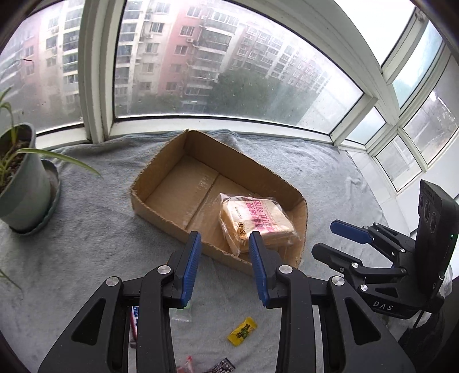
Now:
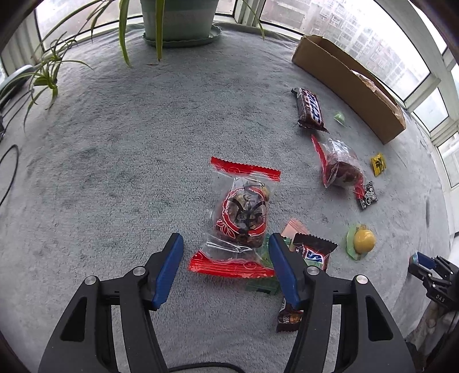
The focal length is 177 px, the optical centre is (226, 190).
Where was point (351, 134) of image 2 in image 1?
[203, 315]
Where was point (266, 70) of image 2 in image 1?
[98, 262]
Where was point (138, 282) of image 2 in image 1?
on the gripper
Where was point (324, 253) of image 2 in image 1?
out of view
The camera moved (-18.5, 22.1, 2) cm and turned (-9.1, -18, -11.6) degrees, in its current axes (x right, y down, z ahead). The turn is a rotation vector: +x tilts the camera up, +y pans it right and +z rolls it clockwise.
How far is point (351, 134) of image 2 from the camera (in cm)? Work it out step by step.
In image 1: (203, 315)
Lens distortion: too large to triangulate
Depth: about 20.8 cm
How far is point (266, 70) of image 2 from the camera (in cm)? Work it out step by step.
In image 1: (98, 262)
Lens distortion: too large to triangulate
Depth: about 22.3 cm
